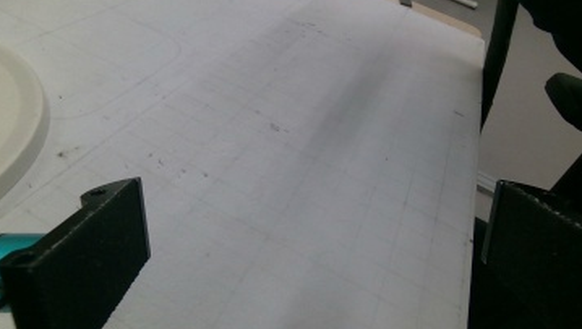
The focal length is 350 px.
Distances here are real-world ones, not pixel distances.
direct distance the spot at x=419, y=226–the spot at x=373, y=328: 3 inches
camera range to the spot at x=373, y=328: 7 inches
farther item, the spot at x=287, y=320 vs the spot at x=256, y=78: The spot at x=256, y=78
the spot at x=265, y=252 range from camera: 8 inches
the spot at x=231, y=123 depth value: 11 inches
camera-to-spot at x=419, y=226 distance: 10 inches
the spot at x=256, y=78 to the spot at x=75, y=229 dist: 10 inches
